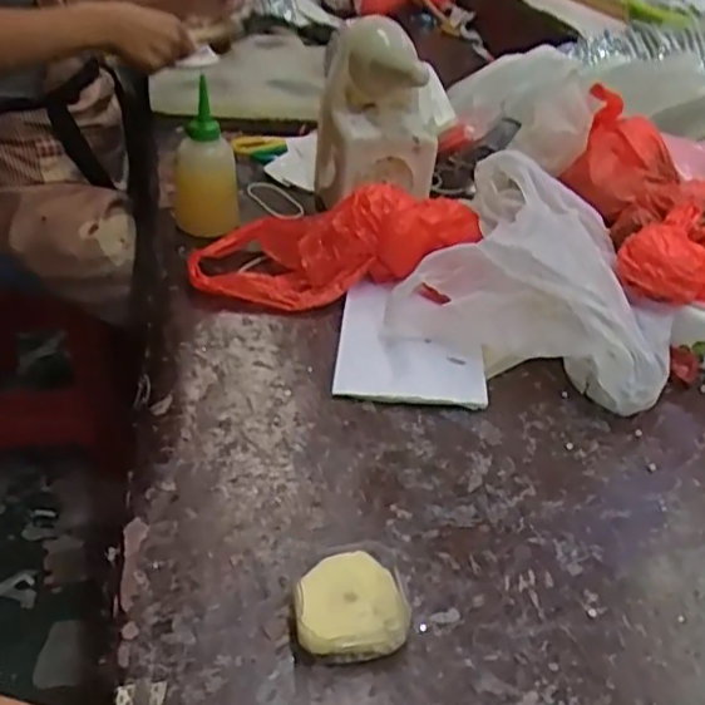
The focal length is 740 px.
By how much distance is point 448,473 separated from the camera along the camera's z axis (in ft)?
1.80

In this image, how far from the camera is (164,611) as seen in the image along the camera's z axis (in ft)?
1.42

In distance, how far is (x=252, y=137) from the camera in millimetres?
1053

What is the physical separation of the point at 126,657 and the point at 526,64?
36.68 inches

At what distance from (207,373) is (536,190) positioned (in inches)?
13.38

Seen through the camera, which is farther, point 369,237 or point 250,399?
point 369,237

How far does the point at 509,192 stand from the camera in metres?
0.78

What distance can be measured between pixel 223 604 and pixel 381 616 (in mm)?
94

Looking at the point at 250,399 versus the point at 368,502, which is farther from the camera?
the point at 250,399

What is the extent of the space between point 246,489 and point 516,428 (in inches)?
8.80

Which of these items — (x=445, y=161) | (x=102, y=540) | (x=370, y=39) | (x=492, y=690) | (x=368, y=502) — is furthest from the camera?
(x=102, y=540)

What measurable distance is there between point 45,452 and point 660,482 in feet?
3.97

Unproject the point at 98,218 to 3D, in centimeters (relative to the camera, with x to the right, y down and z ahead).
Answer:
(-38.6, -20.3, 112.9)

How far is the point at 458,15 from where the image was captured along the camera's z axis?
172.1cm

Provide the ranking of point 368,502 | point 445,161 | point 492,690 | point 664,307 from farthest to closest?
point 445,161 → point 664,307 → point 368,502 → point 492,690

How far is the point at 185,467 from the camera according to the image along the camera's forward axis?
52.7cm

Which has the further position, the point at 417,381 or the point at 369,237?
the point at 369,237

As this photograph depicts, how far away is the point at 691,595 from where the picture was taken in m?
0.48

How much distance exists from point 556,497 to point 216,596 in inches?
9.86

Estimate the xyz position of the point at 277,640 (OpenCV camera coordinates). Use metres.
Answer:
(-0.043, 0.164, 0.424)

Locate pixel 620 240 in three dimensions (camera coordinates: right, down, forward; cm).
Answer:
(25.1, -10.5, 69.7)

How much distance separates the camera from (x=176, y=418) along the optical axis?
0.57 meters

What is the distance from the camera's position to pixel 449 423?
594mm
